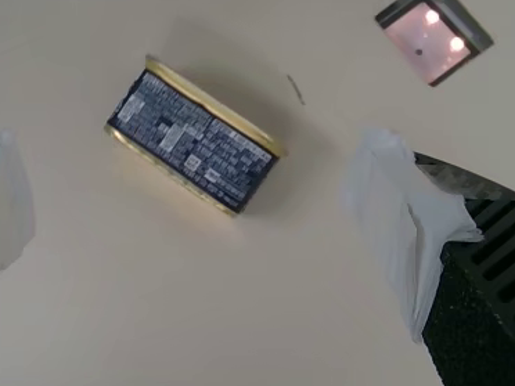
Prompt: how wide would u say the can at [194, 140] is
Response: 1.9 in.

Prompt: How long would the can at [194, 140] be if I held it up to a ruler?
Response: 3.7 in.

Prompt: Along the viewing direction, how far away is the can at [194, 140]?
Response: 11.9 in.

